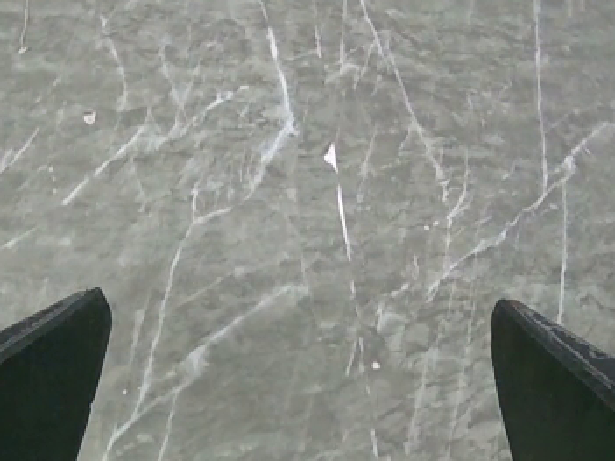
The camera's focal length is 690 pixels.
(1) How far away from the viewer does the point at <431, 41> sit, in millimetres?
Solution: About 618 mm.
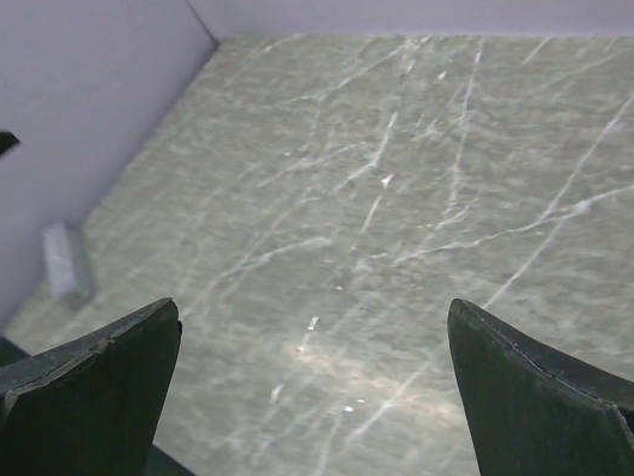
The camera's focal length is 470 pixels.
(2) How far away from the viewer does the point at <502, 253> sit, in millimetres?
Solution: About 507 mm.
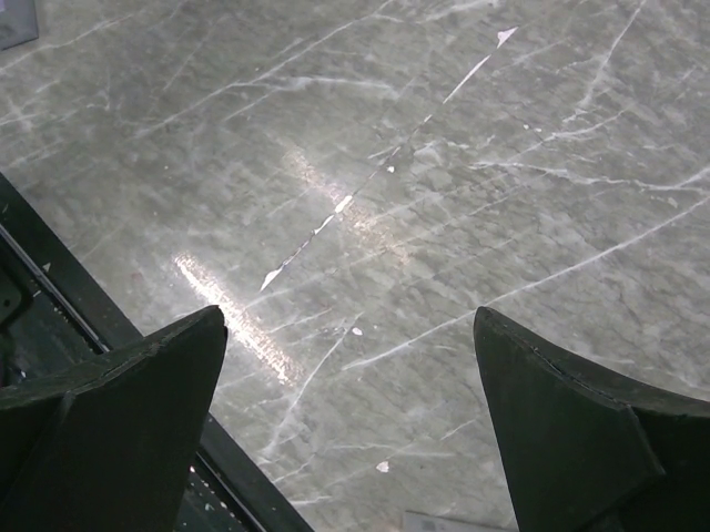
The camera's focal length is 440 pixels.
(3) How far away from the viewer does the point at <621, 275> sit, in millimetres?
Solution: About 344 mm.
